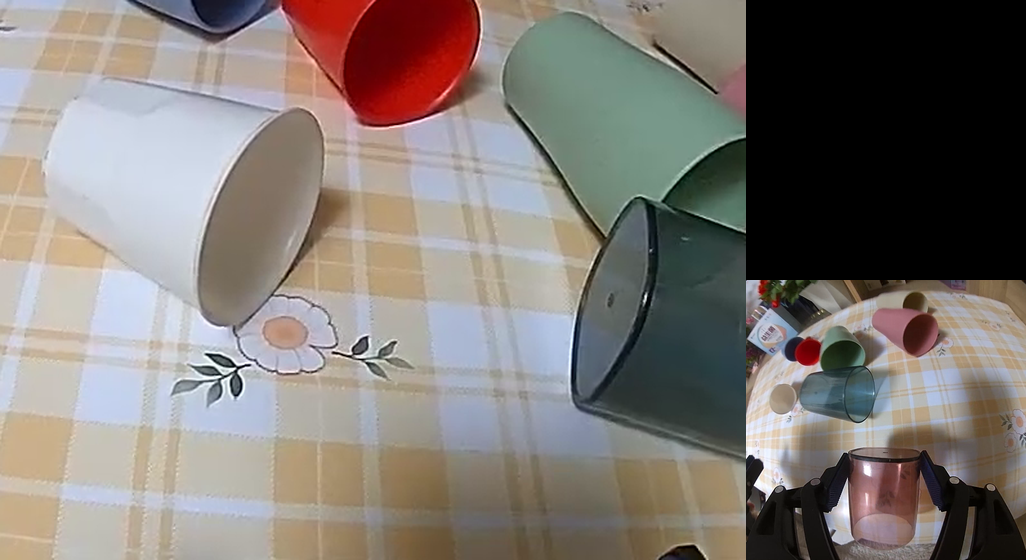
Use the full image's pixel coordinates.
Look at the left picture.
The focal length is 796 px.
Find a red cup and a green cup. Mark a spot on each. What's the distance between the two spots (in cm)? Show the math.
Red cup: at (387, 46), depth ≈ 32.0 cm
Green cup: at (638, 137), depth ≈ 25.0 cm
Difference in the image plane ≈ 9.7 cm
Depth difference = 32.0 − 25.0 = 7.0 cm
Total distance = √(difference in the image plane² + depth difference²) = √(9.7² + 7.0²) = 12.0 cm
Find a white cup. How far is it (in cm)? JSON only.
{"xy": [186, 194], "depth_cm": 19.5}
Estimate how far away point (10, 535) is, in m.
0.186
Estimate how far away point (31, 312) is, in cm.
22.8
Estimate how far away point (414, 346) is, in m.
0.246
